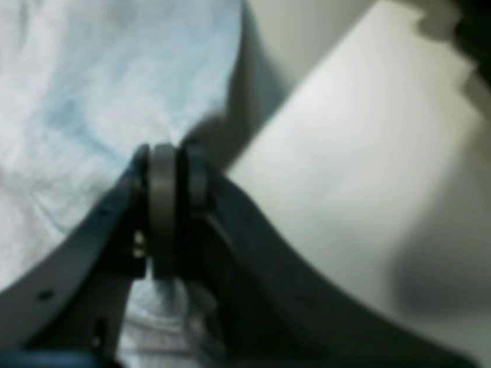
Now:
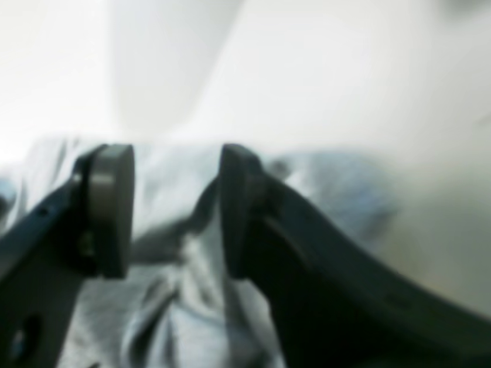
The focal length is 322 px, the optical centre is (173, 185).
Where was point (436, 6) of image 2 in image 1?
[408, 302]
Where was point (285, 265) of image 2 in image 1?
on the gripper
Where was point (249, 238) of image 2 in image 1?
on the gripper
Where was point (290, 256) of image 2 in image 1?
on the gripper
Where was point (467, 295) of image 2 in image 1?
out of view
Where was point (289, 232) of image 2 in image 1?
on the gripper
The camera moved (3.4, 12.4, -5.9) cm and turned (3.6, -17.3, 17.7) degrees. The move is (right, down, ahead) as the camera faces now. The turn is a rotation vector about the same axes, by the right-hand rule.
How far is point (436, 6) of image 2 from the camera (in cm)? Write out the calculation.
Same point in image 1: (408, 302)
Lens distortion: small
Without the rotation = (408, 302) rotated by (-3.6, 17.3, -17.7) degrees = (660, 247)
Disparity in y = 247 - 6 = 241 px
Pixels from centre = 247 - 185 = 62 px
Depth = (focal length * move down - pixels from centre * move ahead) / disparity = (322 * 12.4 - 62 * (-5.9)) / 241 = (3992.8 - (-365.8)) / 241 = 4358.6 / 241 = 18.1 cm
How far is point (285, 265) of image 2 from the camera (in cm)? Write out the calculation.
Same point in image 1: it moves with the camera, so can't triangulate
Depth by eye ~ 7.3 cm
